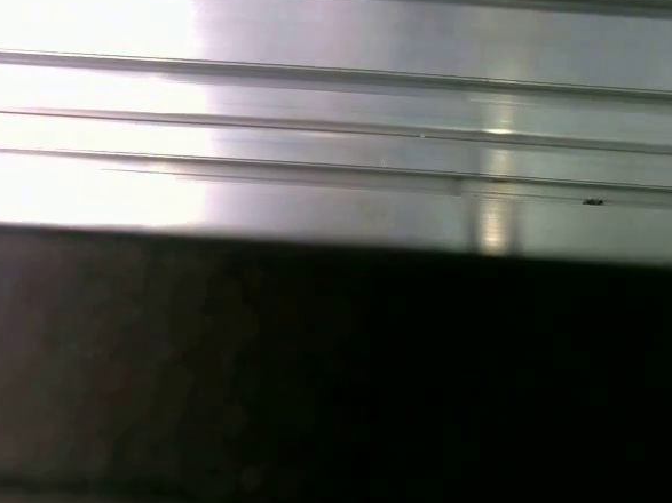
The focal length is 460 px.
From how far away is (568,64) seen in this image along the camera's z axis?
194 mm

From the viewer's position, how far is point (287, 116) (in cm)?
19.5

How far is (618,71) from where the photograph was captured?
19.4 cm

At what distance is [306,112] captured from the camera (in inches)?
7.67

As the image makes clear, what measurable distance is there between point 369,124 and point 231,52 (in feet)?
0.213

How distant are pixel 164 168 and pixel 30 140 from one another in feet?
0.194

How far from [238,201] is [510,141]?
0.390ft

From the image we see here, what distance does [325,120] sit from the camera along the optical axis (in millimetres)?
195

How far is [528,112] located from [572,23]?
1.61 inches

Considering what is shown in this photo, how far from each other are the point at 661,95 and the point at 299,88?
15.4 centimetres

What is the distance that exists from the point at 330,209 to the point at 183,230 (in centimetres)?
6.2

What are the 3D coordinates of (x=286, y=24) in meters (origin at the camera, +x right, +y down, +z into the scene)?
(-0.021, -0.095, 0.191)

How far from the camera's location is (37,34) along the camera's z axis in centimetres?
19.0

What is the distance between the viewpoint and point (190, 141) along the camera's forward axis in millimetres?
195

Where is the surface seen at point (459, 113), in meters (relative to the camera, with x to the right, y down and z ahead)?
(0.053, -0.059, 0.195)

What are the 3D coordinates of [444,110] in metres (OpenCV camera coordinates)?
(0.046, -0.060, 0.195)

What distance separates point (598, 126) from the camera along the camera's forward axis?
196 mm

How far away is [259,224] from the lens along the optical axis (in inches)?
7.47
